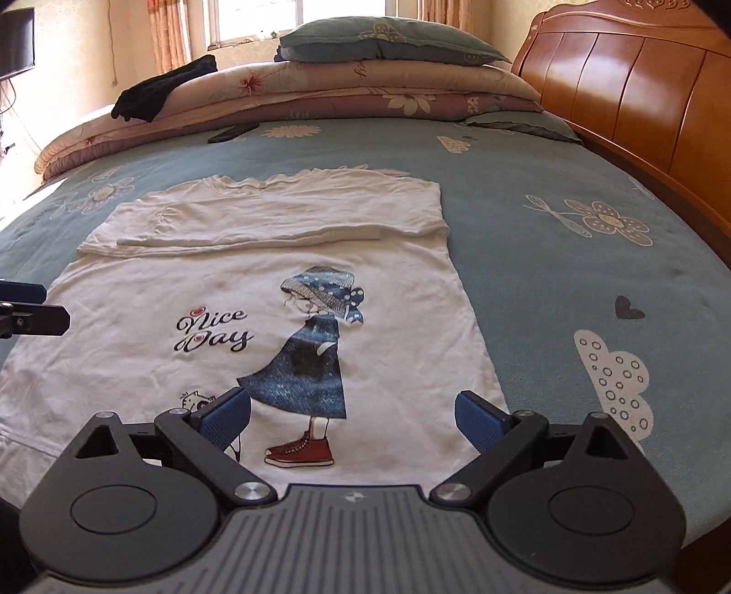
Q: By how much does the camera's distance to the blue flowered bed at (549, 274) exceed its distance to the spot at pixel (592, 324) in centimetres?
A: 5.2
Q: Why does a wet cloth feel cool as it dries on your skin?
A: The evaporating water takes heat away from your skin.
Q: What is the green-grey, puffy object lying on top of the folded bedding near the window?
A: A pillow
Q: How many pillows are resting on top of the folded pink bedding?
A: There is one pillow on top of the folded pink bedding.
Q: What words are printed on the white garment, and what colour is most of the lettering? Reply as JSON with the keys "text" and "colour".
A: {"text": "Nice Day", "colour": "black"}
